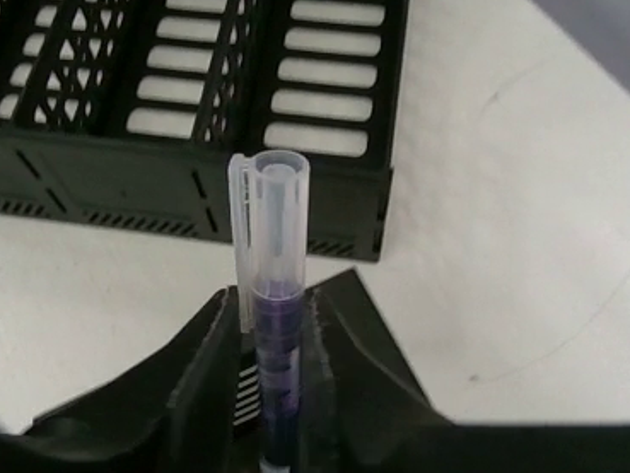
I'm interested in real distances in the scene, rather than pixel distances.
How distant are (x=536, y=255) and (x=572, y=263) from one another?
0.019 m

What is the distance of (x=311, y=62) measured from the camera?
0.406 m

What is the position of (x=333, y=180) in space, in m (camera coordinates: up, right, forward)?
(0.024, 0.008, 0.281)

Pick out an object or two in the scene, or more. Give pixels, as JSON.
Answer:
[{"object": "clear-capped purple pen", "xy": [272, 217]}]

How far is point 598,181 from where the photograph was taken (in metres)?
0.371

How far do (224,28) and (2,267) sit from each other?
0.578ft

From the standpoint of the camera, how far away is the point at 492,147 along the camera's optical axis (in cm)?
38.1

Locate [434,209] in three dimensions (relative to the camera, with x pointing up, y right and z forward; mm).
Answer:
(15, 65, 366)

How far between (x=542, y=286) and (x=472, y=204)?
5.7 centimetres

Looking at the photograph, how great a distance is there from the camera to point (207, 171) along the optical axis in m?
0.288

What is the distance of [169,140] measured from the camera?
384mm

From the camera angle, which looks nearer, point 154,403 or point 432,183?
point 154,403

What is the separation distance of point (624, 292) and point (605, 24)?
164 mm

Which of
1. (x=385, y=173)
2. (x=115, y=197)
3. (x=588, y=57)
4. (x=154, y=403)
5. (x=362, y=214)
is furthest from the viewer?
(x=588, y=57)

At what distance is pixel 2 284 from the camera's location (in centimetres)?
35.2

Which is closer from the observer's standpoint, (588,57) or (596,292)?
(596,292)

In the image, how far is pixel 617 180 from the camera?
1.218 ft

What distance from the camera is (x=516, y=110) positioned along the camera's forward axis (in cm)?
39.2
